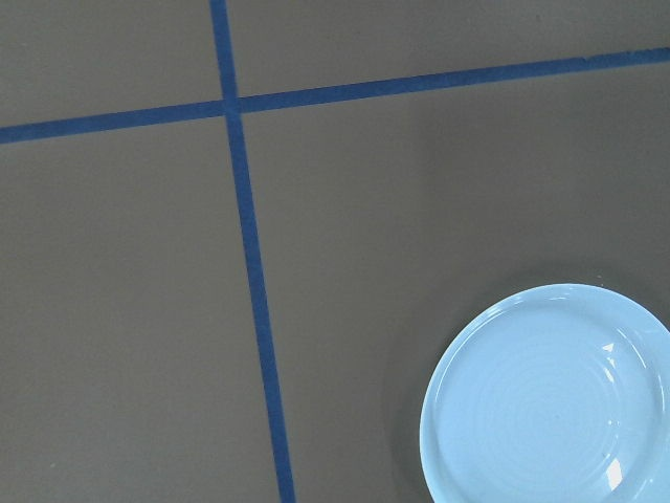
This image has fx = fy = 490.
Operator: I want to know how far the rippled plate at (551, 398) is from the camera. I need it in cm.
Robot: 33.0
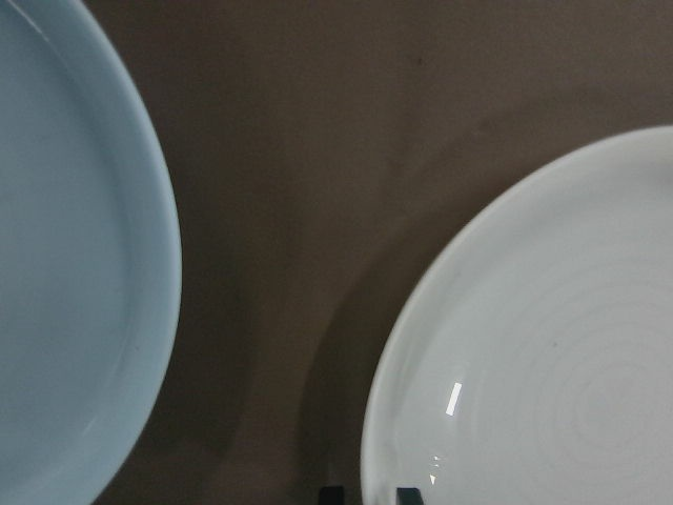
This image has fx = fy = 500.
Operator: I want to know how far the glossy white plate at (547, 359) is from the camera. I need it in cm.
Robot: 15.3
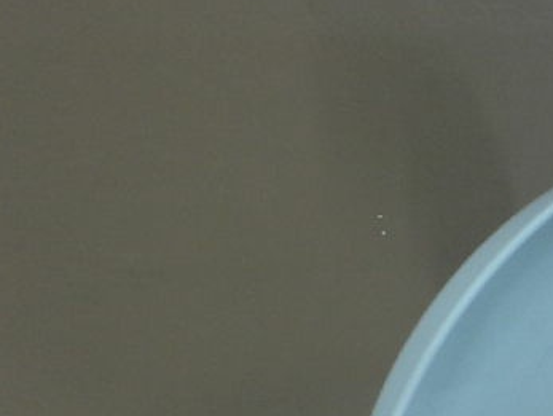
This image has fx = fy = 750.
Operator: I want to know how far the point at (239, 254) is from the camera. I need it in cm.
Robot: 24.7
